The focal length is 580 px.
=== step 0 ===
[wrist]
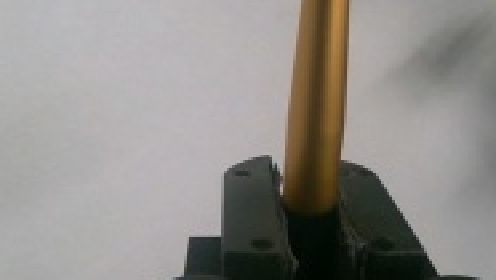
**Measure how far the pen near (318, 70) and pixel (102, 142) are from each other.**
11.5 cm

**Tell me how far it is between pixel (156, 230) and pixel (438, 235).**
14.5 cm

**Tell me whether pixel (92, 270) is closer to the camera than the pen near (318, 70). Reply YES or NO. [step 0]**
NO

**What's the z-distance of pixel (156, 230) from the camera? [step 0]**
18.6 cm

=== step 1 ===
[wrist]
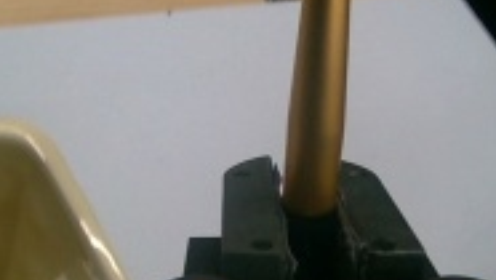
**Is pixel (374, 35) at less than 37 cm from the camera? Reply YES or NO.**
NO

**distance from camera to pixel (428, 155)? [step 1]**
48.3 cm

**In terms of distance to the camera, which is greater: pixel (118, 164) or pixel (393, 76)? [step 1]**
pixel (393, 76)

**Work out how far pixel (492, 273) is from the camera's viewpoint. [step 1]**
44.4 cm

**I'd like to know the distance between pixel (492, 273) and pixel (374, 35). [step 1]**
23.1 cm

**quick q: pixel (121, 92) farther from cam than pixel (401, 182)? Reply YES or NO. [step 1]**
NO

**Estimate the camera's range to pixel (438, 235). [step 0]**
26.8 cm

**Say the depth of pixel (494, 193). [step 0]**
30.9 cm

